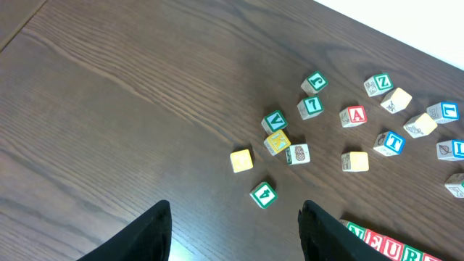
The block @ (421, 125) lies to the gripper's right.
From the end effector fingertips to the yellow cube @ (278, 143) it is 29.5 cm.
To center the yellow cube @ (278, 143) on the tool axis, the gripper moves 7.2 cm to the right and 11.5 cm down.
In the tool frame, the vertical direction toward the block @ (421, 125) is down.
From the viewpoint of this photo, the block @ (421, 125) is 40.1 cm away.
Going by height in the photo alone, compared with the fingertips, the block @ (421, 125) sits higher.
